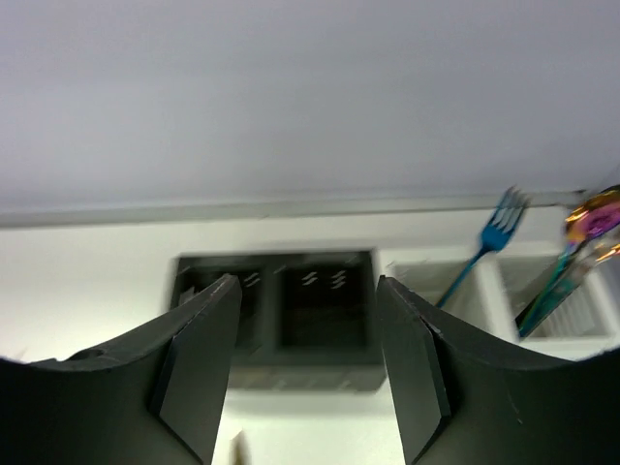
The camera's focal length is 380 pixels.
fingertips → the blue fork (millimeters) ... 228
